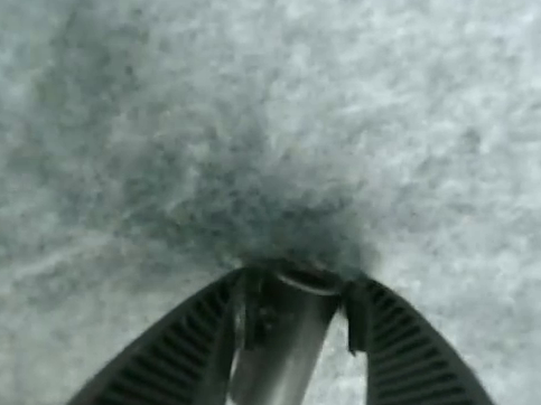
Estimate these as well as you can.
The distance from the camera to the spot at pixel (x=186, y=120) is 115 mm.
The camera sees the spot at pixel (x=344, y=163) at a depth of 112 mm.
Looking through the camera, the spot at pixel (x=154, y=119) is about 116 mm away.
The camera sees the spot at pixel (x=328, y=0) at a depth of 102 mm.
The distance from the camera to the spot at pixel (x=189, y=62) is 110 mm.
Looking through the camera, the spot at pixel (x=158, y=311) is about 130 mm away.
